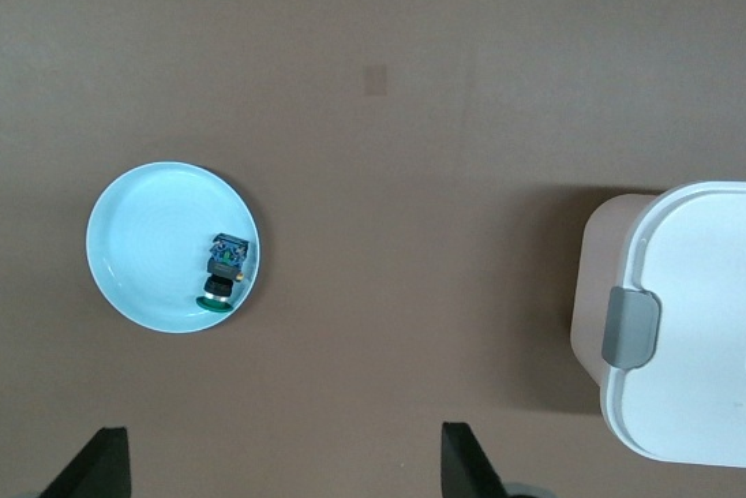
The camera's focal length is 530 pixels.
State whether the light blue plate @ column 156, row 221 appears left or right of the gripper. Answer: Left.
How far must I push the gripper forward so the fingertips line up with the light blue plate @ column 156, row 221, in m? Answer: 0.408 metres.
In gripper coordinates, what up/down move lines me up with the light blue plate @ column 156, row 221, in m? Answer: 0.039 metres up.
